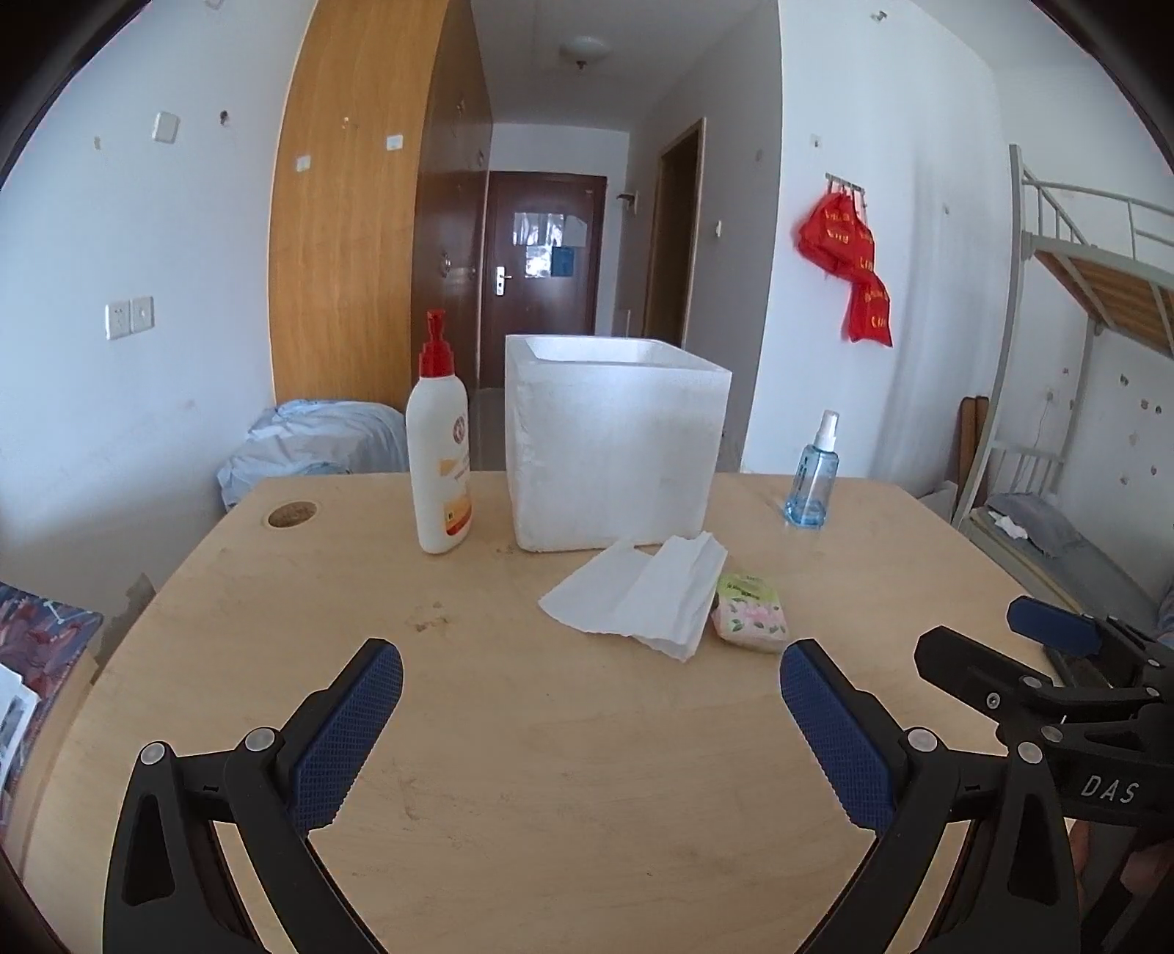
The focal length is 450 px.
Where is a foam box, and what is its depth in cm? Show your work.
Pixel: (613, 425)
Opposite edges: (506, 443), (720, 443)
Span in the image = 720 - 506 = 214 px
Real span ≈ 17.5 cm
Distance = focal length · real span / span in the image = 450 · 17.5 / 214 = 36.8 cm
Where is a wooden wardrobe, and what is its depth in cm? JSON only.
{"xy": [376, 230], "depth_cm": 121.0}
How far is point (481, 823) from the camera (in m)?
0.172
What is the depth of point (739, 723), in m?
0.235
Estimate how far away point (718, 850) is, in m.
0.163
